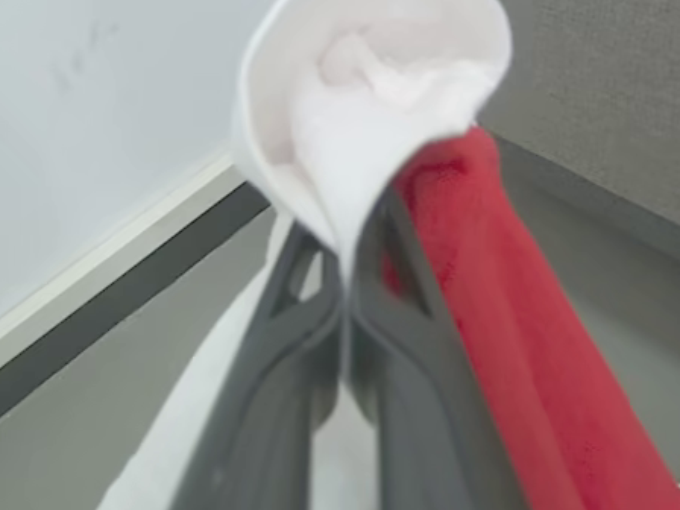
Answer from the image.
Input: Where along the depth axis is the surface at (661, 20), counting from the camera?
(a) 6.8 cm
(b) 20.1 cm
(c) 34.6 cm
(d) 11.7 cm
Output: c
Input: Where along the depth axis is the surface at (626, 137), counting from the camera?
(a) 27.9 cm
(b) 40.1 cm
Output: b
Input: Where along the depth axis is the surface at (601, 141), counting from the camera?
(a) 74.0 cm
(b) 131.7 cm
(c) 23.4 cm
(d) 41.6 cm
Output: d
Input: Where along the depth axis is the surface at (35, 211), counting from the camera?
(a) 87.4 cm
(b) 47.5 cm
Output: b
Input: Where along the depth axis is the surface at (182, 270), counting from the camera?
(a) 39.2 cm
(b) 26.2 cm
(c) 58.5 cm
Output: c
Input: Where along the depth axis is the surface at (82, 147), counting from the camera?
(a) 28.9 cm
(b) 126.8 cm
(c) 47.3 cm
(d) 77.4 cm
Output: c
